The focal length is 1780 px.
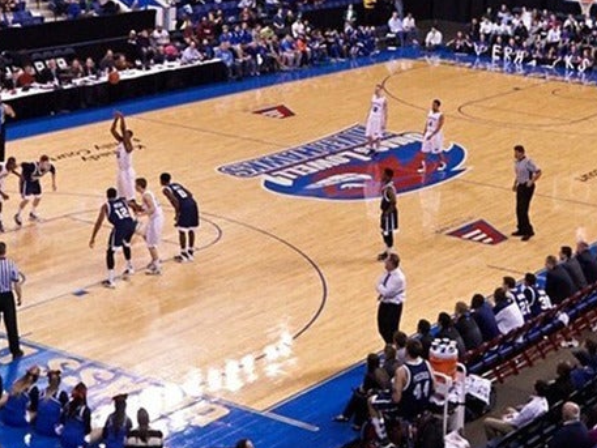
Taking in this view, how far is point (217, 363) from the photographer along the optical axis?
60.1 ft

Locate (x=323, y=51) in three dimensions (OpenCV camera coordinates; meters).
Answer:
(0.53, -3.68, 37.92)

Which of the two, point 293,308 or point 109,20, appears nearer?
point 293,308

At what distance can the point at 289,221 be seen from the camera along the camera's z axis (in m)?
24.1

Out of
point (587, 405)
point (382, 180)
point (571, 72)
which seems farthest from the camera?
point (571, 72)

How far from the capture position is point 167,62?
34.5 meters

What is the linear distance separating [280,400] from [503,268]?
5484 millimetres

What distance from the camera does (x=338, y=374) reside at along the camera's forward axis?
18118 mm

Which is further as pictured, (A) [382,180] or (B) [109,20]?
(B) [109,20]

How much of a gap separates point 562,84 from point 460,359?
19743mm

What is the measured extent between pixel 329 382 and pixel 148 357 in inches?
76.2

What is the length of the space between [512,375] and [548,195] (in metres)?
8.48

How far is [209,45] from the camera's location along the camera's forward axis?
3581 centimetres

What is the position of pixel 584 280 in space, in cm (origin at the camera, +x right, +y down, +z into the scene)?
(321, 63, 1984)

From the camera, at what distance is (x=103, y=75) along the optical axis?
3278 cm

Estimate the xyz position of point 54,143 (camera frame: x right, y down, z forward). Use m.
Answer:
(-3.92, -1.31, 28.90)

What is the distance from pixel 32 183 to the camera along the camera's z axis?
2274 cm

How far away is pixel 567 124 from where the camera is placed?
3169 centimetres

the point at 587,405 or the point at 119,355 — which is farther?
the point at 119,355

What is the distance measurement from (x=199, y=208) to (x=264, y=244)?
216cm

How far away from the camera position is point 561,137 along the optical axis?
30480 millimetres

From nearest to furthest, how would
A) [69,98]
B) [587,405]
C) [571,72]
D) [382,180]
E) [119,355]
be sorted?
[587,405]
[119,355]
[382,180]
[69,98]
[571,72]

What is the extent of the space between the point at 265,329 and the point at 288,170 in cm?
806
